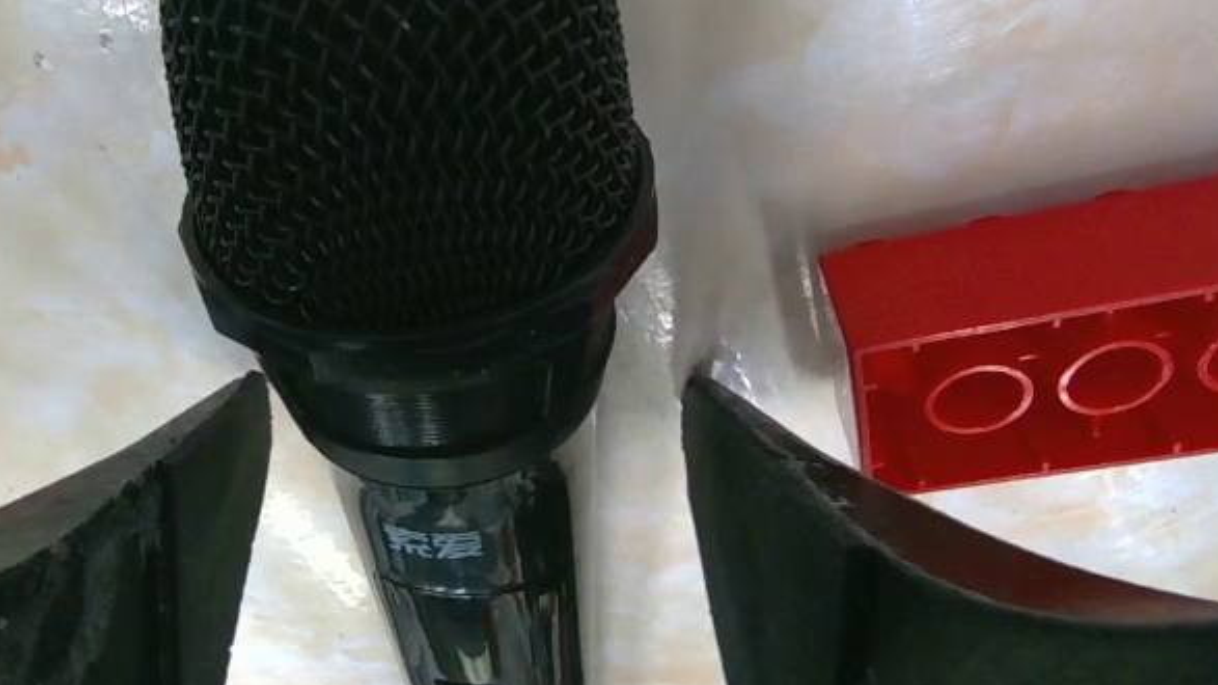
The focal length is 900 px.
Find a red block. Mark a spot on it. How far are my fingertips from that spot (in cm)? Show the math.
Where the fingertips would meet: at (474, 394), depth ≈ 14.9 cm
Red block: at (1129, 326), depth ≈ 10.9 cm
Forward = object depth - fingertip depth = 10.9 - 14.9 = -4.0 cm
Right of the fingertips ≈ 8.1 cm
Down from the fingertips ≈ -1.3 cm
Straight-line distance = √(forward² + right² + down²) = √((-4.0)² + 8.1² + (-1.3)²) = 9.1 cm
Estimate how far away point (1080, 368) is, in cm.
11.5
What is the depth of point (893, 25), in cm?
10.8
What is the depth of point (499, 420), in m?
0.091
